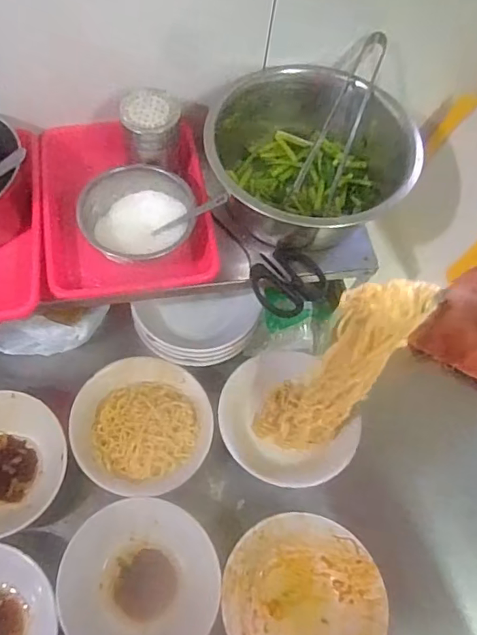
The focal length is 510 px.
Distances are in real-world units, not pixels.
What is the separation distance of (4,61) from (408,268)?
1.844 feet

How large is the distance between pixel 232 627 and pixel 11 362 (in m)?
0.43

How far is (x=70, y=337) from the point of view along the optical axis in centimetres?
60.4

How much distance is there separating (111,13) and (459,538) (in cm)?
67.7

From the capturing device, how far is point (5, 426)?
22.54 inches

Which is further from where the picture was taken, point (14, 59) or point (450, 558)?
point (450, 558)

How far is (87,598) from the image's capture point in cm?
50.5

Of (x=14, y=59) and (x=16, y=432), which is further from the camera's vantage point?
(x=16, y=432)

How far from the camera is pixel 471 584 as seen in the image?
23.14 inches

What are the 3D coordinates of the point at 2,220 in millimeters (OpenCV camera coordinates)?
(-255, -103, 524)

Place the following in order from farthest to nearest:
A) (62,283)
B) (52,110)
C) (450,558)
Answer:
(450,558), (52,110), (62,283)

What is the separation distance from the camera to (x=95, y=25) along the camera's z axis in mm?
503

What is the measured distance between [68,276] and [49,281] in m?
0.03

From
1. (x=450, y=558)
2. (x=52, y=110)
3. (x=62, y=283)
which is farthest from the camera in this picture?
(x=450, y=558)

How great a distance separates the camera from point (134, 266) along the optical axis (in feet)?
1.82

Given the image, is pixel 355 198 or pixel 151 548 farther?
pixel 355 198

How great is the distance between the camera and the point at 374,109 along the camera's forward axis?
574 millimetres

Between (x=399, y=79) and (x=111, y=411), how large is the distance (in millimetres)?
512

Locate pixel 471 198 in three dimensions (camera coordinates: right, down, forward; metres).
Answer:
(0.268, -0.137, 0.638)

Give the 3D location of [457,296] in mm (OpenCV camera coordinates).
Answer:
(149, -14, 375)

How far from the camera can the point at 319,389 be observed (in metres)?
0.52

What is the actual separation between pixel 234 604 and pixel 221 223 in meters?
0.40

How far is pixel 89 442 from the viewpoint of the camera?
562 millimetres
